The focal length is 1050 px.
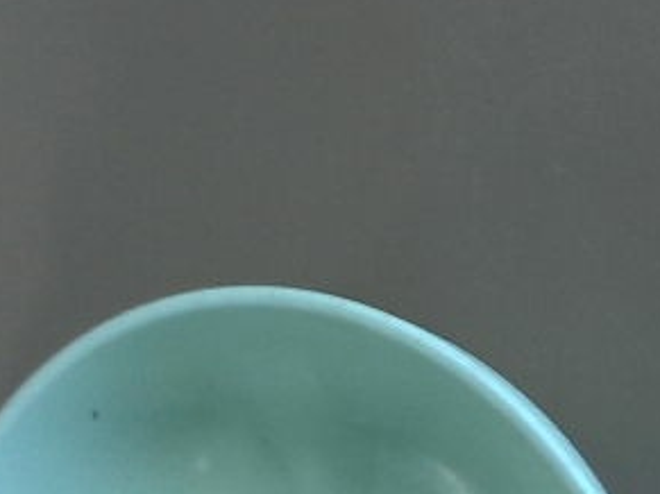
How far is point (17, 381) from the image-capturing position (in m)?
0.257

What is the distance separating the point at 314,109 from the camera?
0.758 feet

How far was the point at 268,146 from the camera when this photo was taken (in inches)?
9.25

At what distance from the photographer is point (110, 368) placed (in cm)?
19.9

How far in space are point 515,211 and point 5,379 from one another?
0.416ft

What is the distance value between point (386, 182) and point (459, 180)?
0.053 feet

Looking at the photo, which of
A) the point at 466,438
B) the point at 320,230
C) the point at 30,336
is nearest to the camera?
the point at 466,438

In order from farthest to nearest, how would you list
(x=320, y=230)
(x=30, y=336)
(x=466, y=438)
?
(x=30, y=336), (x=320, y=230), (x=466, y=438)

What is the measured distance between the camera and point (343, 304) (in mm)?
201

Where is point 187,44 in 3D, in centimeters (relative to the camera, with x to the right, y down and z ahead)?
(-3.2, -4.7, 24.3)

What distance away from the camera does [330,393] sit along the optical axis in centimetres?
20.7

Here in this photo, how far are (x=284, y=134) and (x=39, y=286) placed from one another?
6.9 cm

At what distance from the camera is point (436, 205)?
221 millimetres

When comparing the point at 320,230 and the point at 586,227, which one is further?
the point at 320,230

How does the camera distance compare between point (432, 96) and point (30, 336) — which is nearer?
point (432, 96)

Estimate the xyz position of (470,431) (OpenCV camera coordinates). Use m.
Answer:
(0.027, 0.035, 0.202)

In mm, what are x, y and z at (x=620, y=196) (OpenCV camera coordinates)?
(59, -10, 207)

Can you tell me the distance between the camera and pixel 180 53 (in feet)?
0.797

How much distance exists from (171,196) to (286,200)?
0.028 meters

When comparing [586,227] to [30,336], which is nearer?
[586,227]

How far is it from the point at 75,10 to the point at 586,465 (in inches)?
6.12

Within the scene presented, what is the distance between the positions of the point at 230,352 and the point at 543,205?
6.9cm

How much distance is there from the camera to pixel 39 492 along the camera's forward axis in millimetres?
208
